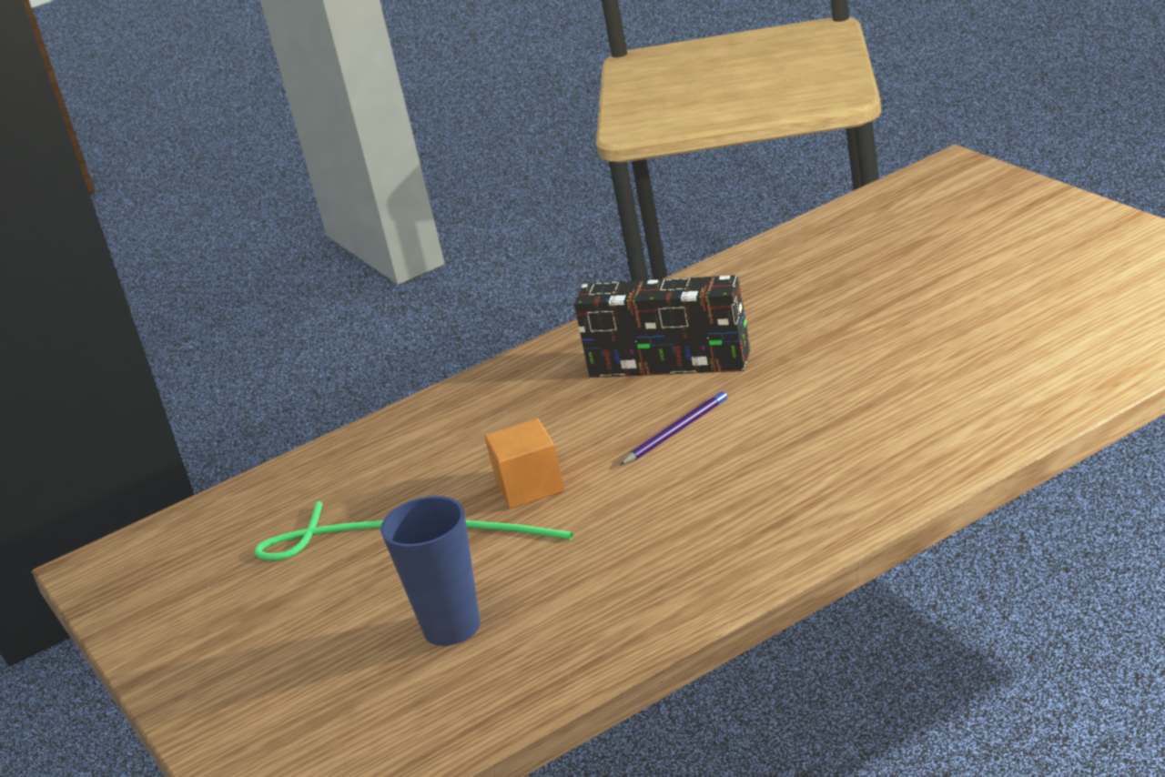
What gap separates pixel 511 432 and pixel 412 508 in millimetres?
202

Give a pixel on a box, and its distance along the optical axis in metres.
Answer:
(663,327), 1.828 metres

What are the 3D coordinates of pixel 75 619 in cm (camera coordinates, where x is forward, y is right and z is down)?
(167.4, -46.0, 21.0)

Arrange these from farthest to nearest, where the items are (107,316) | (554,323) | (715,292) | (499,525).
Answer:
(554,323) → (107,316) → (715,292) → (499,525)

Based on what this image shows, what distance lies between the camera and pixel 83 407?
265.1 centimetres

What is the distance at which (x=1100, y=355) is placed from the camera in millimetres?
1740

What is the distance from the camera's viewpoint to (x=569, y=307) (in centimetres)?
340.0

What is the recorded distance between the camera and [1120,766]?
2151 mm

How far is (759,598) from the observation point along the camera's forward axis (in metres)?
1.516

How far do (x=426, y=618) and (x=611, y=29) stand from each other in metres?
1.802

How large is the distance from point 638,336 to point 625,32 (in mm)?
2908

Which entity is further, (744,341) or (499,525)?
(744,341)

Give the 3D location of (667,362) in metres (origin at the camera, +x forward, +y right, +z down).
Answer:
(1.849, 0.085, -0.026)

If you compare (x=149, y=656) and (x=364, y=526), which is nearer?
(x=149, y=656)

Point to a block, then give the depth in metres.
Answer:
[524,463], 1.680 metres

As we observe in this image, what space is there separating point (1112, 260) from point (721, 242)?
1.654 metres

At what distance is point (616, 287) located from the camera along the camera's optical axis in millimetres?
1849

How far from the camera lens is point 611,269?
3500mm

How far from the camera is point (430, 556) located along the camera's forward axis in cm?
148.1
